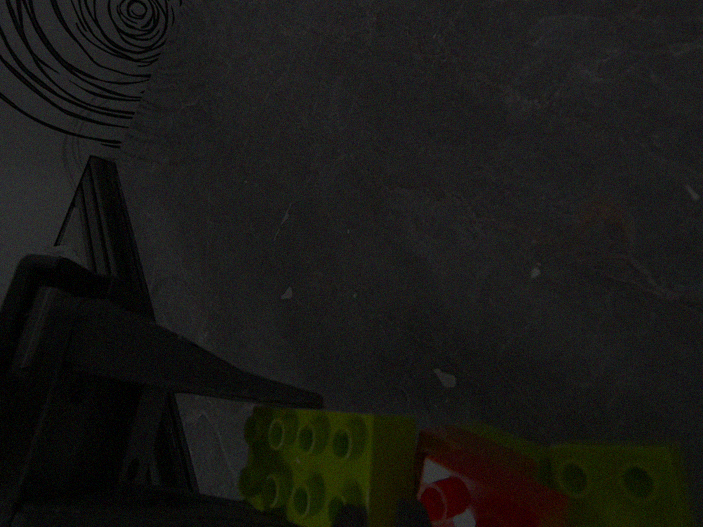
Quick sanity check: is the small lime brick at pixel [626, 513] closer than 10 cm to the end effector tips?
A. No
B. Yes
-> B. Yes
